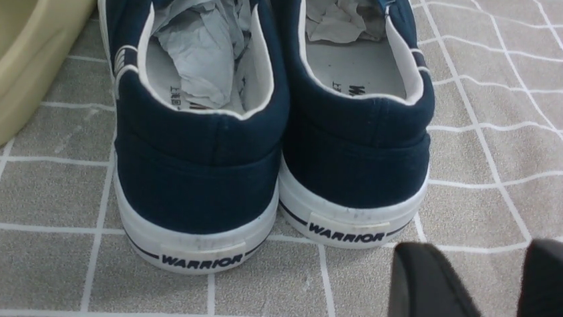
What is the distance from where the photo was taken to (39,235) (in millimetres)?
274

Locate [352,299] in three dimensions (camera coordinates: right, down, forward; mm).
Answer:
(32, 63, 274)

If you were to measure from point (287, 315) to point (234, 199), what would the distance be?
0.195ft

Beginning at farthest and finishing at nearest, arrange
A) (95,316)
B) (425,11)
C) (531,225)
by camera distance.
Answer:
(425,11)
(531,225)
(95,316)

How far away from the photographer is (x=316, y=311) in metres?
0.267

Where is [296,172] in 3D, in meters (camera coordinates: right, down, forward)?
(0.007, 0.006, 0.273)

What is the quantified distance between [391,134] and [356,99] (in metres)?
0.021

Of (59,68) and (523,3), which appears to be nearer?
(59,68)

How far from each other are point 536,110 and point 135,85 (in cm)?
28.2

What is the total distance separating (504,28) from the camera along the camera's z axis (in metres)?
0.470

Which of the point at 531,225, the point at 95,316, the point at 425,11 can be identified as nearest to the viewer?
the point at 95,316

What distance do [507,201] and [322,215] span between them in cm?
12.4

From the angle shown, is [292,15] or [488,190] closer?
[292,15]

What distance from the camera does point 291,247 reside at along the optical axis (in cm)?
28.9

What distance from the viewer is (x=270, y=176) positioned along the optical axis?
0.257 meters

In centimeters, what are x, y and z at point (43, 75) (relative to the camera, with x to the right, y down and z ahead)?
(-12.7, -4.4, 31.5)

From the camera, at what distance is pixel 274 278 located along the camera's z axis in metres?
0.276

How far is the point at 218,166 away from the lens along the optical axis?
229 millimetres

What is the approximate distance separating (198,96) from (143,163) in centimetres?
6.2

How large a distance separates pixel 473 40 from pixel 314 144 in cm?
24.5

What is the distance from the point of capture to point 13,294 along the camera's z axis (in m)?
0.251

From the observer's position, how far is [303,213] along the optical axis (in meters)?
0.278

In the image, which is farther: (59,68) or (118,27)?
(59,68)
